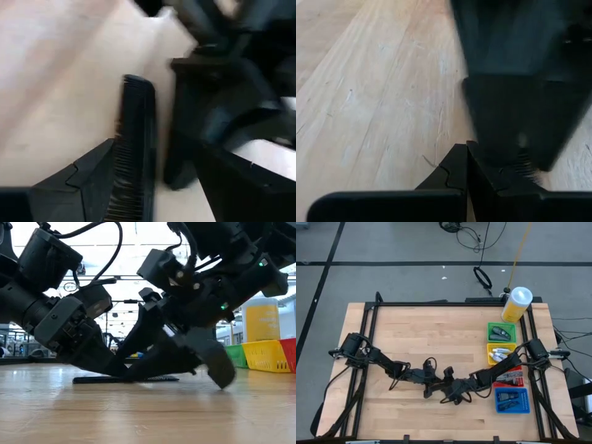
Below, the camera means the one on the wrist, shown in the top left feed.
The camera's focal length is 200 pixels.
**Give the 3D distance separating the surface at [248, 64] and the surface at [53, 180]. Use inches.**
4.3

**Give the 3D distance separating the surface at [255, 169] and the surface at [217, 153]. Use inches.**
0.7

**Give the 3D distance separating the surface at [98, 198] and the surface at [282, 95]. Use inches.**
4.6

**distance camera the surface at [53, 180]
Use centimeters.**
6.0

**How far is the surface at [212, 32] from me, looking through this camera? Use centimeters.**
11.7

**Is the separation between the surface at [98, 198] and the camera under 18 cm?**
yes

